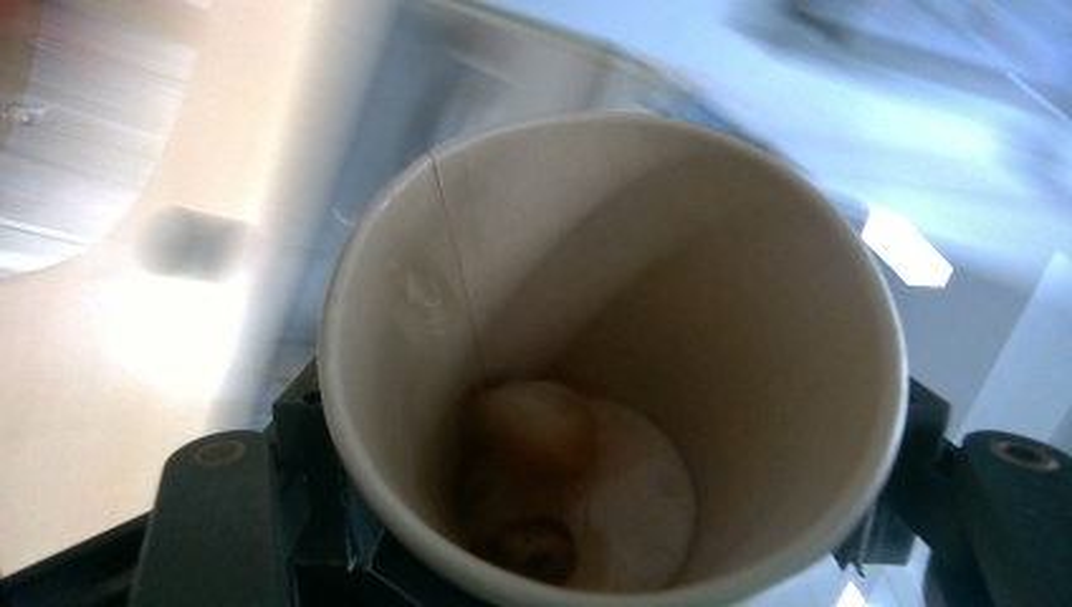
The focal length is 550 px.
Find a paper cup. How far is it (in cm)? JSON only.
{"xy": [613, 367], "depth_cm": 15.5}
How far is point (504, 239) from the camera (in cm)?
10.8
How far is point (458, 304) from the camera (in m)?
0.11
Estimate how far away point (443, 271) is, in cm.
10.0
